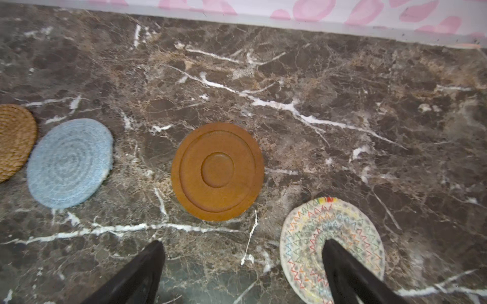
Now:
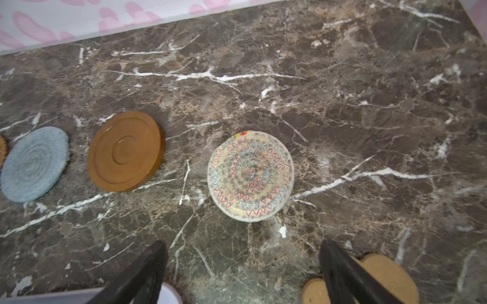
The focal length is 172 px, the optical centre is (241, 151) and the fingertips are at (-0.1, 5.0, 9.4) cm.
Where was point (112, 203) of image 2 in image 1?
[160, 239]
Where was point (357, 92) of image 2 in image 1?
[466, 185]
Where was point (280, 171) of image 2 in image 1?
[368, 261]
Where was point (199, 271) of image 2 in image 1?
out of view
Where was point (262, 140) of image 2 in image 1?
[351, 216]
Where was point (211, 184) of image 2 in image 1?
[284, 253]
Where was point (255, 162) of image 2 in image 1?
[339, 241]
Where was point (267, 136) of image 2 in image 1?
[358, 212]
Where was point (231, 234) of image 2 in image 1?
out of view
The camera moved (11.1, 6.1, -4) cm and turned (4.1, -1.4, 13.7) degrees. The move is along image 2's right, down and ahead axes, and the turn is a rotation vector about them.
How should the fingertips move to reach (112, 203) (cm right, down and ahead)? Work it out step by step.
Same point in image 1: (160, 239)
Lens distortion: small
Without the rotation = (160, 239) rotated by (-4.1, 1.4, -13.7) degrees = (187, 271)
Shift in x = 187 - 112 = 75 px
Pixels from centre = 187 - 241 = -54 px
Depth = (focal length × move right - pixels from centre × move ahead) / shift = (172 × 11.1 - (-54) × (-4)) / 75 = (1909.2 - 216) / 75 = 1693.2 / 75 = 22.6 cm
Right of the camera ≈ -17.1 cm
Down from the camera ≈ 6.4 cm
From the fingertips = (right, down, depth) - fingertips = (-17.1, 6.4, 22.6) - (-0.1, 5.0, 9.4) = (-17.0, 1.4, 13.2) cm
Between the fingers? no
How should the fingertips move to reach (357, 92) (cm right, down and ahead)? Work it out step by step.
Same point in image 1: (466, 185)
Lens distortion: small
Without the rotation = (466, 185) rotated by (-4.1, 1.4, -13.7) degrees = (482, 142)
Shift in x = 482 - 357 = 125 px
Pixels from centre = 482 - 241 = 241 px
Depth = (focal length × move right - pixels from centre × move ahead) / shift = (172 × 11.1 - 241 × (-4)) / 125 = (1909.2 - (-964)) / 125 = 2873.2 / 125 = 23.0 cm
Right of the camera ≈ 15.6 cm
Down from the camera ≈ -7.4 cm
From the fingertips = (right, down, depth) - fingertips = (15.6, -7.4, 23.0) - (-0.1, 5.0, 9.4) = (15.7, -12.4, 13.6) cm
Between the fingers? no
